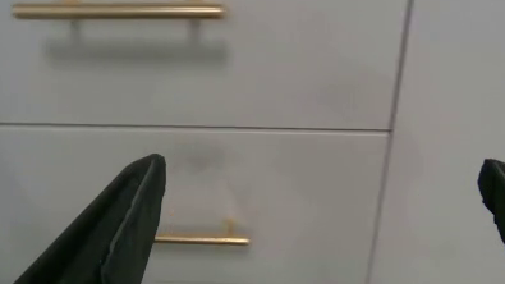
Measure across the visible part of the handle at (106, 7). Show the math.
Real size ≈ 12.8 cm
Opposite edges: (12, 8), (223, 6)
Size in pixels = √((223 - 12)² + (8 - 6)²) = 211 px
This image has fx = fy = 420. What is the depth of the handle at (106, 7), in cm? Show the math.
Depth = focal length × real size / size in pixels = 420 × 12.8 / 211 = 25.5 cm
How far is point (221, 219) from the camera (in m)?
0.402
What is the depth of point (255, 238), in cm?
42.1
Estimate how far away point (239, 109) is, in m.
0.319
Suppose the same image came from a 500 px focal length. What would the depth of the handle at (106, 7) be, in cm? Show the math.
Depth = focal length × real size / size in pixels = 500 × 12.8 / 211 = 30.3 cm
